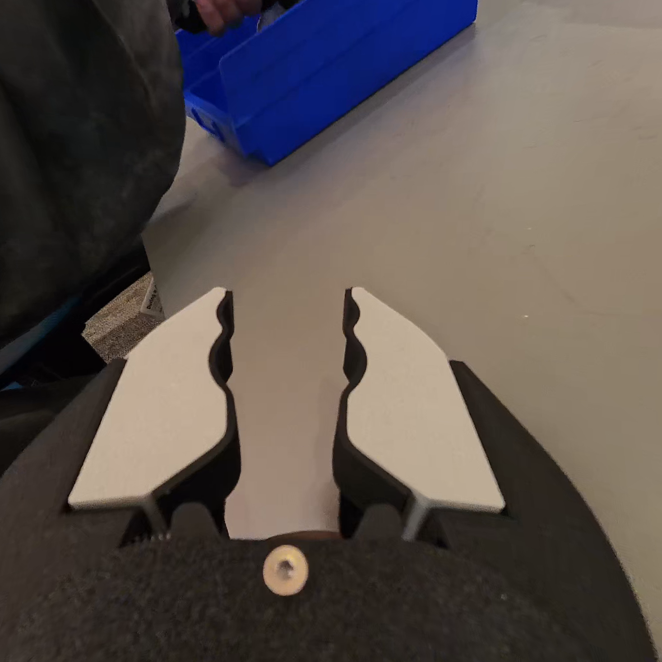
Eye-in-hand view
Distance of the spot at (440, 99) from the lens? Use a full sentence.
The spot at (440, 99) lies at roughly 32.7 centimeters from the camera.
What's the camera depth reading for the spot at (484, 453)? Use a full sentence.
The depth at the spot at (484, 453) is 7.4 centimeters.
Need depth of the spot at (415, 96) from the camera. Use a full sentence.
Measured from the camera, the spot at (415, 96) is 34.2 centimeters away.
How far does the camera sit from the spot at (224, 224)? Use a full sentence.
Seen from the camera, the spot at (224, 224) lies at a depth of 32.5 centimeters.
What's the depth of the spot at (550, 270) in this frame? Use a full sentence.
From the viewpoint of this photo, the spot at (550, 270) is 20.2 centimeters away.
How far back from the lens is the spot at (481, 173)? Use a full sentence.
The spot at (481, 173) has a depth from the camera of 25.8 centimeters.
